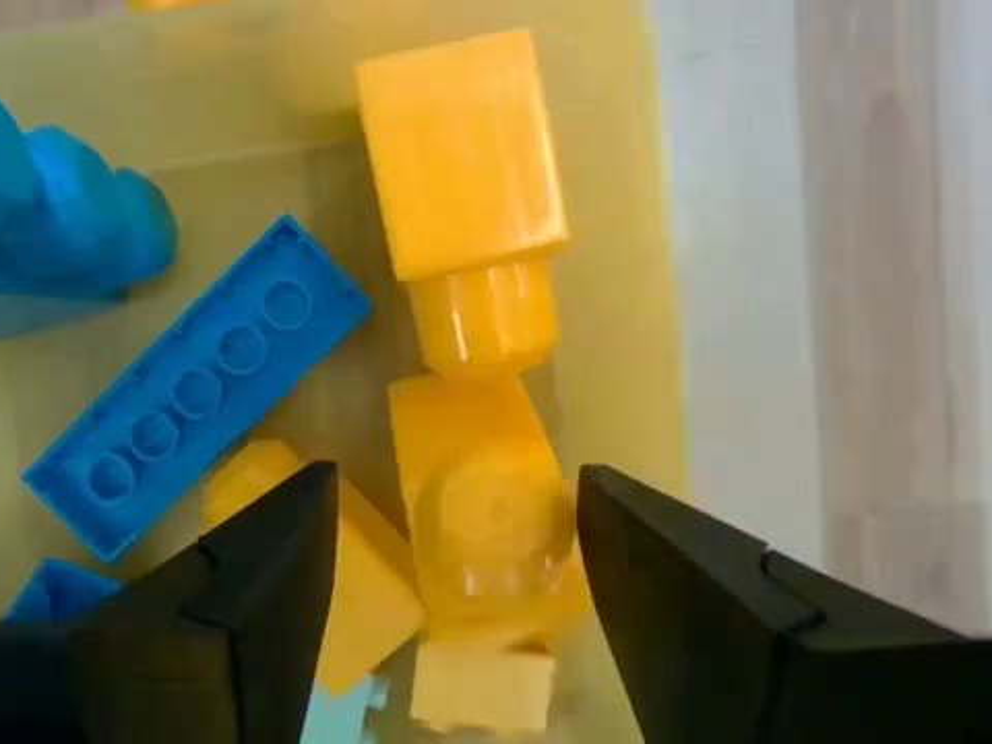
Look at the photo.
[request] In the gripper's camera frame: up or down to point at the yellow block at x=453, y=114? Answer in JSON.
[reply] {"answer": "up"}
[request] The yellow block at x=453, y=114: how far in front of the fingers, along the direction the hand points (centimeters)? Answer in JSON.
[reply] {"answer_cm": 2.8}
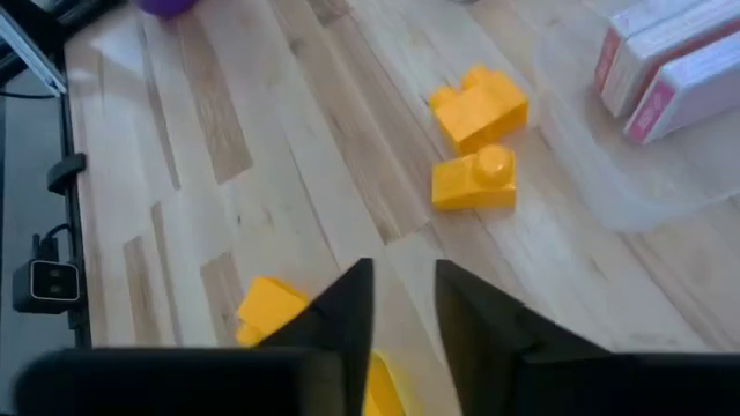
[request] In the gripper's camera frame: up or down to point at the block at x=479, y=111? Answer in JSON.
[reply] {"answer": "up"}
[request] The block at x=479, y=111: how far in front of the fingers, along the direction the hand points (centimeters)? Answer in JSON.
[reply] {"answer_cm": 21.1}
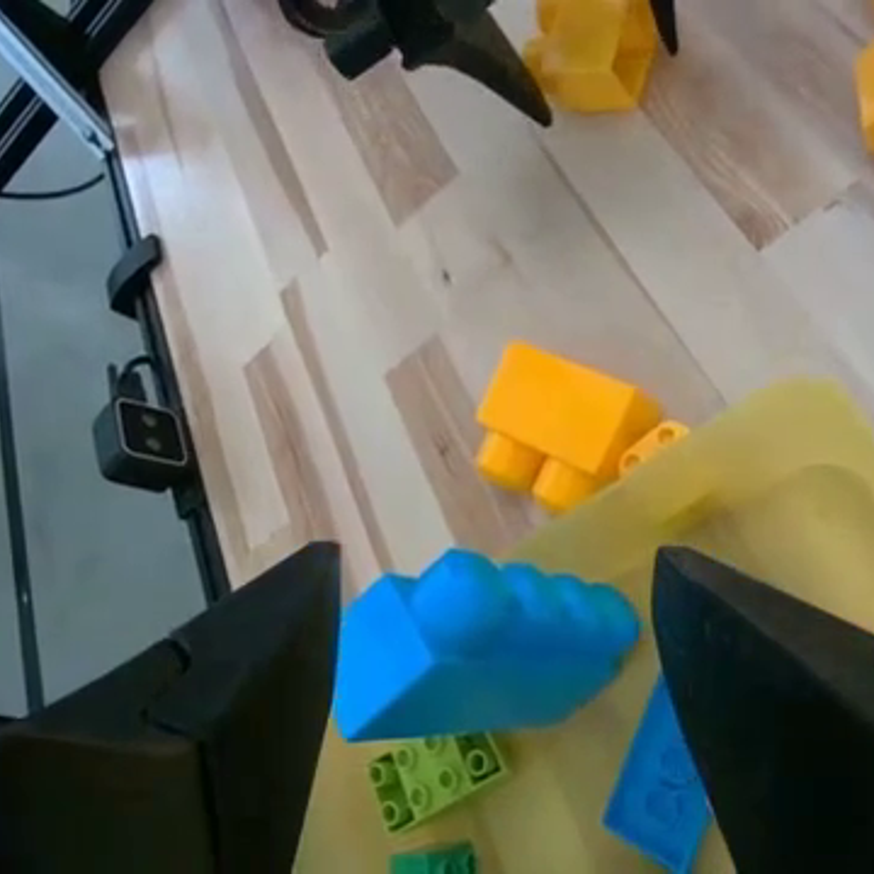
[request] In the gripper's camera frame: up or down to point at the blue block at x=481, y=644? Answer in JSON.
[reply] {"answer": "down"}
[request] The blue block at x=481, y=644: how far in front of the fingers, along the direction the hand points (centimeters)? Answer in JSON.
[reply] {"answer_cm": 9.0}
